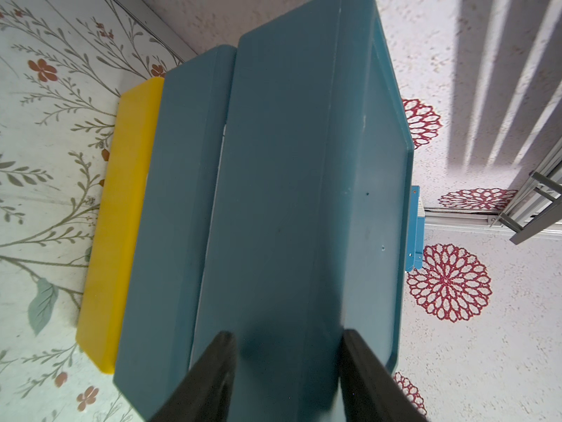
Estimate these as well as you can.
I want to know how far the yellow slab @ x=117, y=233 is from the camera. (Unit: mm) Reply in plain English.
From where the picture was taken, the yellow slab @ x=117, y=233 is about 169 millimetres away.
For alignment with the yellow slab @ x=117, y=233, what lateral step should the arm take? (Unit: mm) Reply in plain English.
To be in line with the yellow slab @ x=117, y=233, the fingertips should slide 125 millimetres to the left.
